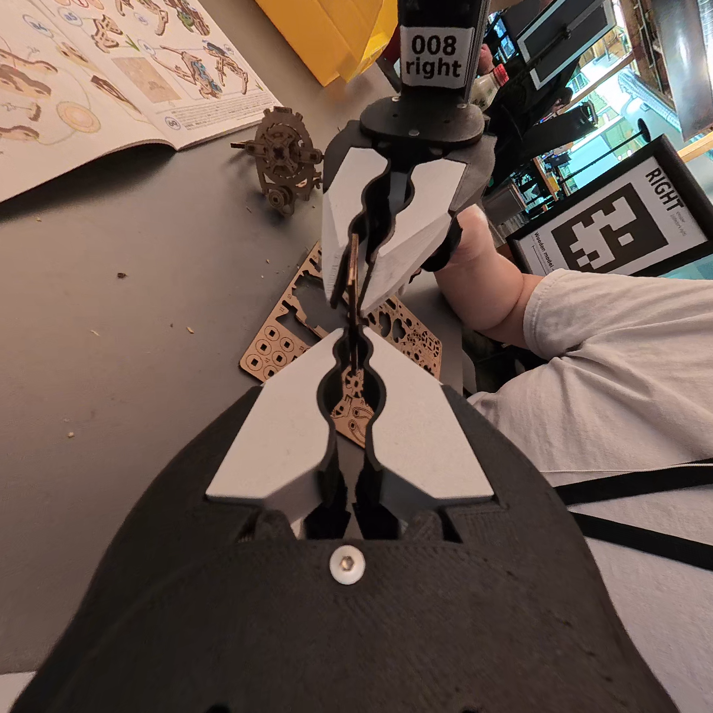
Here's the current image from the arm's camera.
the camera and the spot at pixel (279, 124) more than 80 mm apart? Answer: yes
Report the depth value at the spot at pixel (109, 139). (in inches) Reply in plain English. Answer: Looking through the camera, the spot at pixel (109, 139) is about 5.8 in away.
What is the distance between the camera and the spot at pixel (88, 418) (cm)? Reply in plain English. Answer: The camera sees the spot at pixel (88, 418) at a depth of 12.1 cm.
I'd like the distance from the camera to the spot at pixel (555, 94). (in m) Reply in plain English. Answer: The estimated depth of the spot at pixel (555, 94) from the camera is 1.614 m.
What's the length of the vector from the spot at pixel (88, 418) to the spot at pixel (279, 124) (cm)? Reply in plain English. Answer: The distance separating the spot at pixel (88, 418) and the spot at pixel (279, 124) is roughly 21.0 cm.
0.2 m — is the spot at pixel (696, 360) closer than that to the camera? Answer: no
